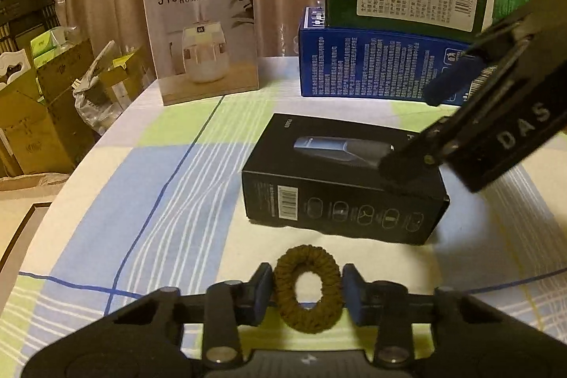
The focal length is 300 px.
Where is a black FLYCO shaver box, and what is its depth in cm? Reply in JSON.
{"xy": [343, 180], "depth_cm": 17.4}
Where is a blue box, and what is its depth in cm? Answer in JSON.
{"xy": [379, 63], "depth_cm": 32.3}
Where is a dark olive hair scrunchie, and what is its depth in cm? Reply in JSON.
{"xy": [307, 295], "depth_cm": 16.5}
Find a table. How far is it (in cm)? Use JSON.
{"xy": [99, 193], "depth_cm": 22.8}
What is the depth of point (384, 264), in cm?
18.2
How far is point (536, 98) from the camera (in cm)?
6.9
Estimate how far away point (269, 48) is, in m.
1.22
